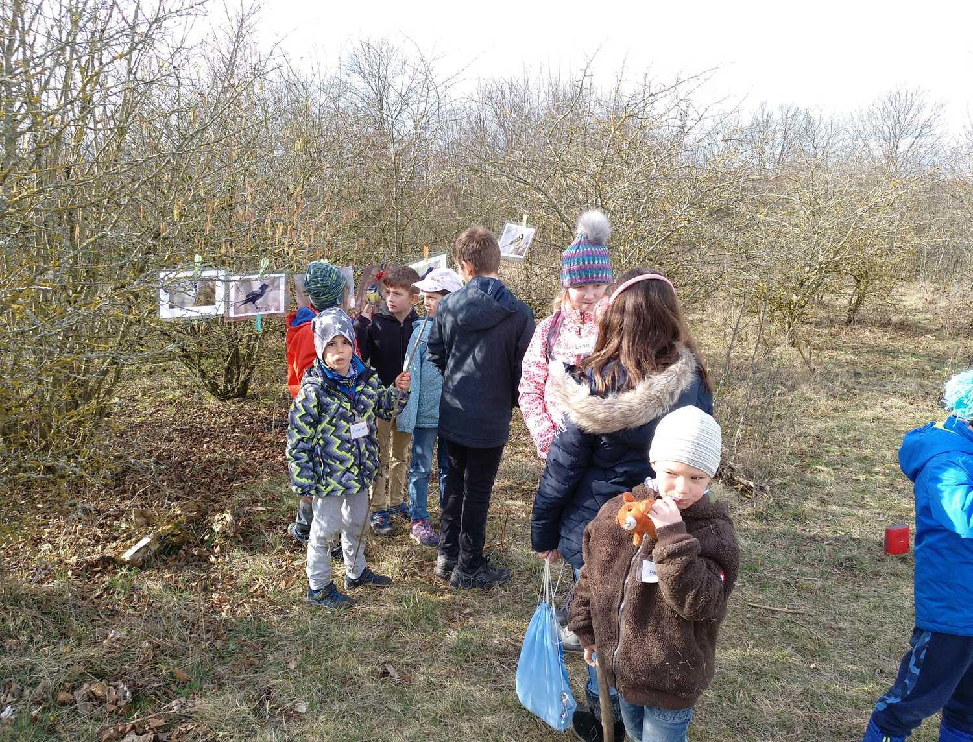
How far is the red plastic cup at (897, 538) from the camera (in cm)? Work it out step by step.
Opposite edges: (896, 524), (896, 556)
Real size ≈ 20.8 cm
Size in the image = 556 - 524 = 32 px
Focal length ≈ 610 px
Distance from the camera = focal length · real size / size in the image = 610 · 20.8 / 32 = 396.5 cm
